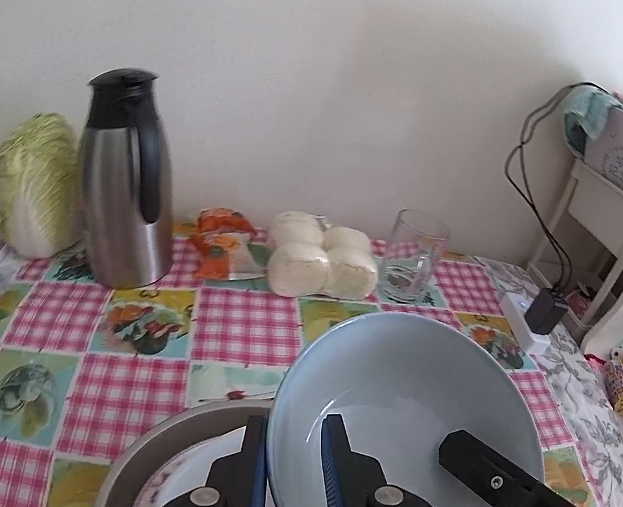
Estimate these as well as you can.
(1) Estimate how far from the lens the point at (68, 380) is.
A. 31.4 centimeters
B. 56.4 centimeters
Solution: A
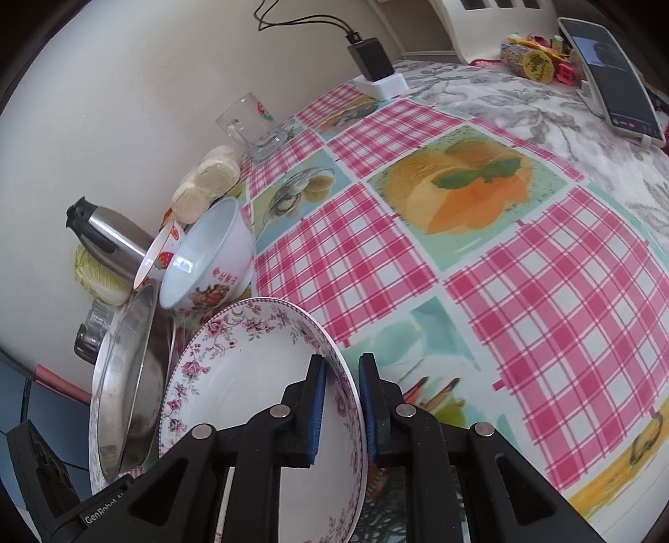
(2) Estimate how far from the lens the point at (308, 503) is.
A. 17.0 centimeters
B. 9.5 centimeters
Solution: B
